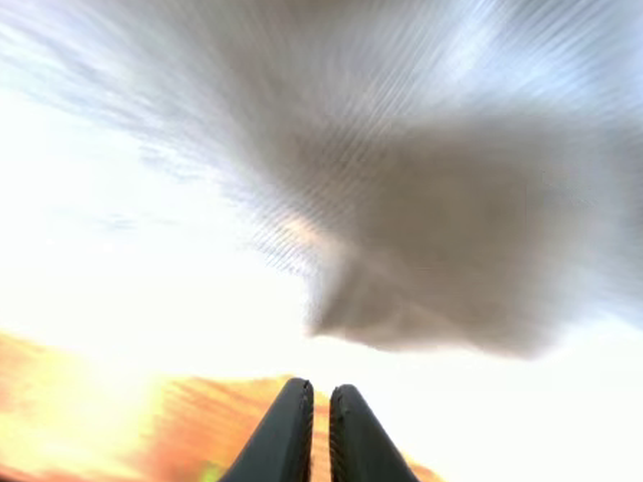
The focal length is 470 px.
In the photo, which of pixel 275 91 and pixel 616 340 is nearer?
pixel 275 91

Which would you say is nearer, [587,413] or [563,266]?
[563,266]

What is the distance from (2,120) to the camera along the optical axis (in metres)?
0.09

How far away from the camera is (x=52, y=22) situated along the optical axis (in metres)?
0.07

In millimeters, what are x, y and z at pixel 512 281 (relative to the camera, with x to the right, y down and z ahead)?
(39, 8, 96)

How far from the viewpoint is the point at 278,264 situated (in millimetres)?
101

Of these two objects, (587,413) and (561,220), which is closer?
(561,220)

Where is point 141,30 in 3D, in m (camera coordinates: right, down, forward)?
(-0.027, -0.032, 0.071)

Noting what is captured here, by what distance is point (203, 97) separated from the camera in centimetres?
7.7

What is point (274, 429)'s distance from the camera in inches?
2.79

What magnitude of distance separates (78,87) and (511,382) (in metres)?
0.12

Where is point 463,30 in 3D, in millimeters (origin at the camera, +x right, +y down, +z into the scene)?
(20, -30, 65)

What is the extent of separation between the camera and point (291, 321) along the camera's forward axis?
114 millimetres

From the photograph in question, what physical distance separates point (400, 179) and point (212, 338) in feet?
0.23

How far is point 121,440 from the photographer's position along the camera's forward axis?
17.4 cm

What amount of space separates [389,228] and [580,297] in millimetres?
43

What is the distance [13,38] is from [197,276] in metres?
0.06

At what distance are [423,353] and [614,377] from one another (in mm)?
47

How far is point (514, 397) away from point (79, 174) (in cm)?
11.8

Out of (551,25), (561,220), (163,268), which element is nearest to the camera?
(551,25)

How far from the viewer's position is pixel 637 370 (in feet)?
0.36

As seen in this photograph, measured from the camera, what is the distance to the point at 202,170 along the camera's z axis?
0.09 m

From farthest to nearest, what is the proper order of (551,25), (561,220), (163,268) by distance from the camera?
(163,268) > (561,220) > (551,25)
